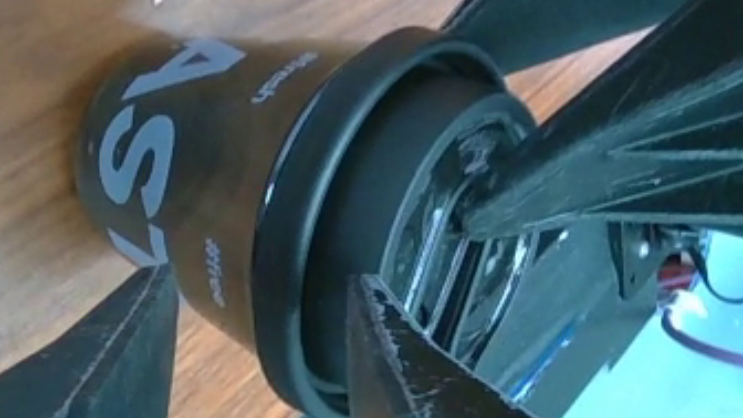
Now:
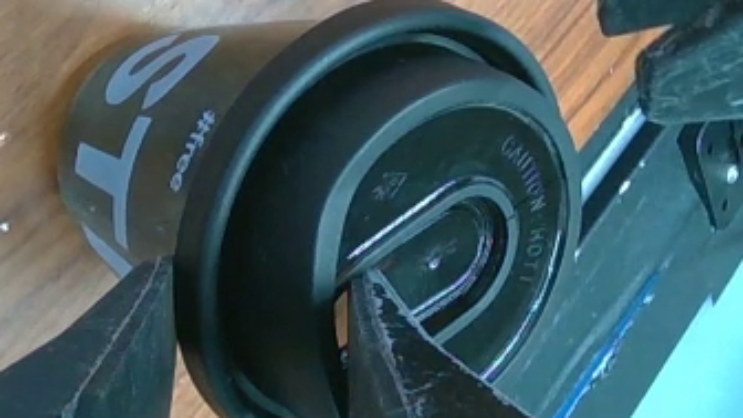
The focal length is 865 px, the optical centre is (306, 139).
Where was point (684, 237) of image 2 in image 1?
[599, 297]
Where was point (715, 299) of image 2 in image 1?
[611, 366]
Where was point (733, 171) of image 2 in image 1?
[644, 248]
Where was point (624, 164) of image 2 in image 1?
hidden
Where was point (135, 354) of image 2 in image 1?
on the gripper
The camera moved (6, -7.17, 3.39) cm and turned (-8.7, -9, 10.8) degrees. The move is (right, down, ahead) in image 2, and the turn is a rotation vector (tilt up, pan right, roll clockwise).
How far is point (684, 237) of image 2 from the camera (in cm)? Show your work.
Match in image 1: (599, 297)
Lens distortion: small
With the camera's turn undone = (599, 297) rotated by (8.7, 9, -10.8) degrees = (769, 97)
Shift in y = 97 - 237 = -140 px
Pixels from centre = 97 - 139 = -42 px
Depth = (focal length · move down - pixels from centre · move ahead) / shift = (865 · (-7.17) - (-42) · 3.39) / (-140) = (-6202.05 - (-142.38)) / (-140) = -6059.67 / (-140) = 43.3 cm
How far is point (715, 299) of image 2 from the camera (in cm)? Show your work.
Match in image 1: (611, 366)
Lens distortion: small
With the camera's turn undone = (611, 366) rotated by (8.7, 9, -10.8) degrees = (792, 165)
Shift in y = 165 - 299 = -134 px
Pixels from centre = 165 - 139 = 26 px
Depth = (focal length · move down - pixels from centre · move ahead) / shift = (865 · (-7.17) - 26 · 3.39) / (-134) = (-6202.05 - 88.14) / (-134) = -6290.19 / (-134) = 46.9 cm
